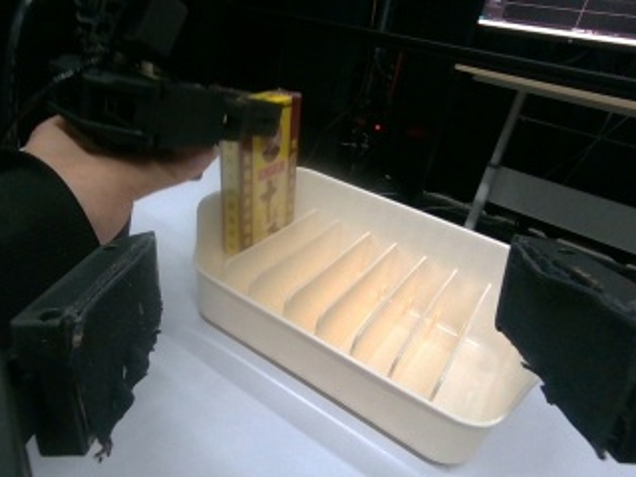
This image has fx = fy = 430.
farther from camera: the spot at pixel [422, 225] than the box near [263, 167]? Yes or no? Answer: Yes
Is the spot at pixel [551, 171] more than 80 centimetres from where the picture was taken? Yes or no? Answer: Yes
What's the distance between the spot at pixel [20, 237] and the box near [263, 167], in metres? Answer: 0.169 metres
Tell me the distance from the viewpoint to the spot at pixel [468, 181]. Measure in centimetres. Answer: 223.0 centimetres
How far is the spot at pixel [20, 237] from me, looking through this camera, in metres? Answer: 0.166 metres
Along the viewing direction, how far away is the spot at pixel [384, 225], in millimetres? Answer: 368 millimetres
